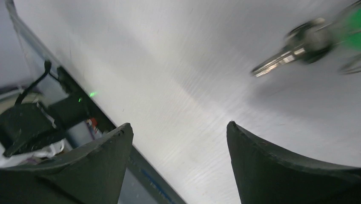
gap fingertips the green-tagged key at pixel (277, 59): 87 mm
